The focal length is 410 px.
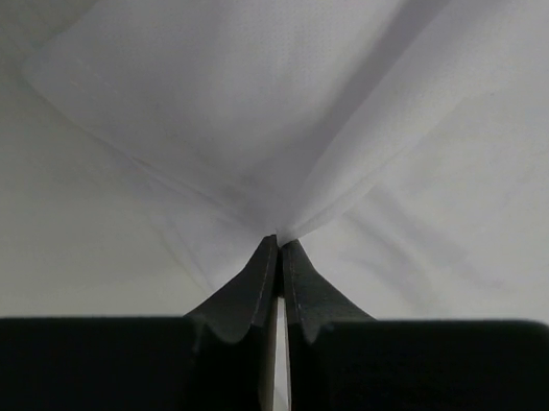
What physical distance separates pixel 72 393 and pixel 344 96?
127 mm

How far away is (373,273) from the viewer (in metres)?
0.20

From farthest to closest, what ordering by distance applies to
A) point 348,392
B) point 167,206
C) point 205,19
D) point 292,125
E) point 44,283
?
point 44,283 → point 167,206 → point 292,125 → point 205,19 → point 348,392

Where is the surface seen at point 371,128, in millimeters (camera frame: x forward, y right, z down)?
(147, 35, -28)

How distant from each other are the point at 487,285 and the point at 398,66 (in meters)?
0.13

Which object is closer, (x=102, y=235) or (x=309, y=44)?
(x=309, y=44)

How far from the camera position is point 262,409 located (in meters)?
0.06

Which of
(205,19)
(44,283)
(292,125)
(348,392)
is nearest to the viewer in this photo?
(348,392)

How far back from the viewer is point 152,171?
0.16m

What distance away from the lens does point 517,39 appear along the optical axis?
131mm

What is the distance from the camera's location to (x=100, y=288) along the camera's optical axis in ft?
0.65

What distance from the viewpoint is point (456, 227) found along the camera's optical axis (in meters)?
0.18

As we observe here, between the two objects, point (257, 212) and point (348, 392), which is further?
point (257, 212)

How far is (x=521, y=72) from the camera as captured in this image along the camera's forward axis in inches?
5.43

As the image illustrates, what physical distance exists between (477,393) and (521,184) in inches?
6.53

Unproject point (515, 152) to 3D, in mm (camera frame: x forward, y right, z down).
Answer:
(158, 95, -21)

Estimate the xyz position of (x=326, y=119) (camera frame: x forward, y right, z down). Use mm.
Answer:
(146, 19, -31)

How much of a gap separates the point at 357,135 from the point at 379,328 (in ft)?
0.40

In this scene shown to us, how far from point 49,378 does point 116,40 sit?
0.390 ft

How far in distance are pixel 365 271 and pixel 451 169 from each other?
0.06 meters

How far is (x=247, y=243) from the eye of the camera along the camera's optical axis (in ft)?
0.60

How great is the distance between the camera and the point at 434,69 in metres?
0.14

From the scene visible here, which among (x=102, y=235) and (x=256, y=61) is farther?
(x=102, y=235)
